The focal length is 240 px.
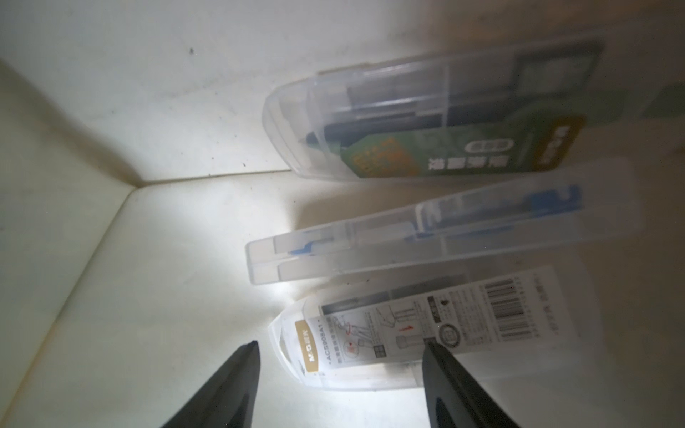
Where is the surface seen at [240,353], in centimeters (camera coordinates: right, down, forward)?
(-3.5, 4.4, 8.4)

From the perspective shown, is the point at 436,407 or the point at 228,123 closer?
the point at 436,407

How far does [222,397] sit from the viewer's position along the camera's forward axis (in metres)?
0.068

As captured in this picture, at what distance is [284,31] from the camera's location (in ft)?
0.239

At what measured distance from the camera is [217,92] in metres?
0.096

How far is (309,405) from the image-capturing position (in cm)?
12.9

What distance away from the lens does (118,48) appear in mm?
83

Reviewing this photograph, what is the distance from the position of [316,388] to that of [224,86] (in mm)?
137

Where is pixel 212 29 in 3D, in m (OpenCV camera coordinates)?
(-0.039, -0.055, 0.074)

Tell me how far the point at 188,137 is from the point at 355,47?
0.093 metres

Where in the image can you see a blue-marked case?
(426, 233)

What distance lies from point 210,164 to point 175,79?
50 millimetres

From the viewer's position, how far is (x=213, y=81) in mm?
92

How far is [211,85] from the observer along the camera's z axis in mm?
93

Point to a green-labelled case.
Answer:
[426, 122]

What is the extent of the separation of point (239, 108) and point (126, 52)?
3.9cm

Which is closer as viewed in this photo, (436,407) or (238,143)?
(436,407)

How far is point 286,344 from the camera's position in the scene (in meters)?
0.129

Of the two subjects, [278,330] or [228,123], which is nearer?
[228,123]
